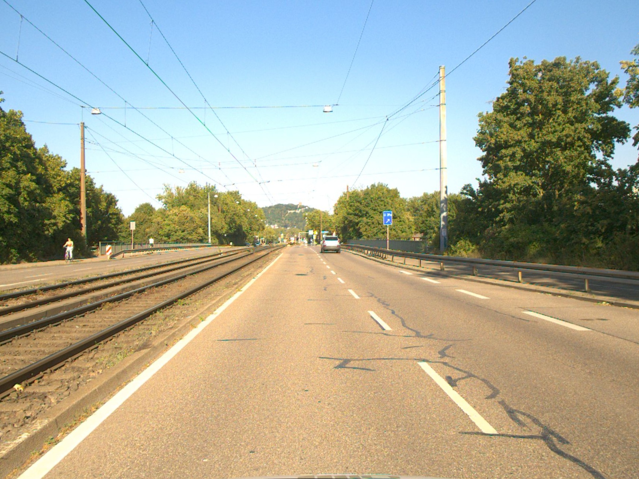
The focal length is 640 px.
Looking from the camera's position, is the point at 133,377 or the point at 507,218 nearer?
the point at 133,377

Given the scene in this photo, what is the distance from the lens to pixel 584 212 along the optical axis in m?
26.4

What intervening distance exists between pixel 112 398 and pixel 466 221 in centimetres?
3573

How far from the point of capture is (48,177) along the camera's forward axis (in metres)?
53.6

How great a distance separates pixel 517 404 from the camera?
6.10m

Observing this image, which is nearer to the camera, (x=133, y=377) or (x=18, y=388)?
(x=18, y=388)

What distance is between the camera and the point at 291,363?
802 cm

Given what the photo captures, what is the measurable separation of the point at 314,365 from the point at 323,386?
3.77ft

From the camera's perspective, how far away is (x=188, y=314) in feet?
39.6

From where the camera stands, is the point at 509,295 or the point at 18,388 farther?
the point at 509,295

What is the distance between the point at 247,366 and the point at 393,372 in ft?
5.69

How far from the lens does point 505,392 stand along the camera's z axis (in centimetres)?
656

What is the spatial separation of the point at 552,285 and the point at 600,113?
721 inches

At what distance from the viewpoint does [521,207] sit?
111 ft

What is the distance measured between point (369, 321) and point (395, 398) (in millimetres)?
5942

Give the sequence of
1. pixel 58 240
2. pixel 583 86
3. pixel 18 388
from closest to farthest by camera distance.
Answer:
pixel 18 388 → pixel 583 86 → pixel 58 240

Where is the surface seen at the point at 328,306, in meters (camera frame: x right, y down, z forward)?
(0.20, 1.48, 14.97)

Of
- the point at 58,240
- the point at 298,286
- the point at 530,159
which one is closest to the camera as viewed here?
the point at 298,286

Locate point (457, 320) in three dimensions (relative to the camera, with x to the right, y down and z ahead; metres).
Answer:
(2.63, 1.48, 12.39)

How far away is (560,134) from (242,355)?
87.5 feet

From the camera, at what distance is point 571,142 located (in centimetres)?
3482

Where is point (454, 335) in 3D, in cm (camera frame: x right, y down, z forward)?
(220, 149, 1051)

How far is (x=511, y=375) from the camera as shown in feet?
24.1
